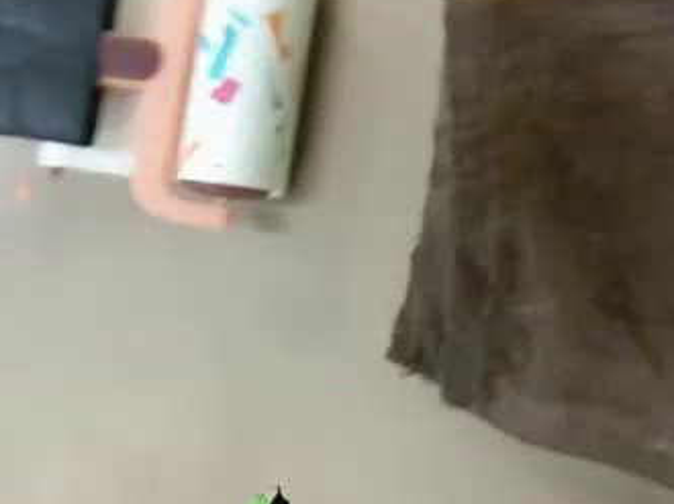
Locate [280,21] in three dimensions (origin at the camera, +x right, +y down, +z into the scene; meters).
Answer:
(-0.024, -0.100, 0.311)

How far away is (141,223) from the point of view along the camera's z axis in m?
0.434

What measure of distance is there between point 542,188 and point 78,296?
1.111ft

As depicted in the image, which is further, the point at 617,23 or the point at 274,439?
the point at 274,439

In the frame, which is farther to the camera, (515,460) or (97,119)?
(97,119)

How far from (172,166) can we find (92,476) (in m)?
0.241

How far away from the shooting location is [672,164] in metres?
0.218

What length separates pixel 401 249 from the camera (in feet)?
0.989

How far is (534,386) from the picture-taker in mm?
241

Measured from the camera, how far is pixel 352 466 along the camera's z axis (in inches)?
12.03

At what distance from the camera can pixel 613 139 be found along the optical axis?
9.19 inches

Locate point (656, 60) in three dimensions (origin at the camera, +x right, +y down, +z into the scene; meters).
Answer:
(0.105, -0.064, 0.226)

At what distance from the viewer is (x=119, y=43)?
311 millimetres

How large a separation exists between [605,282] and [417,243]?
0.087m

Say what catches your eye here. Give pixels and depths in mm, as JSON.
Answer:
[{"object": "folded brown cloth", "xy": [644, 213], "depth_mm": 223}]

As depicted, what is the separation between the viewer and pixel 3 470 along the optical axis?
556 mm

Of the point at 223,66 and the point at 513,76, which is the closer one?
the point at 513,76

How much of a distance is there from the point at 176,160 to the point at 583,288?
181 millimetres
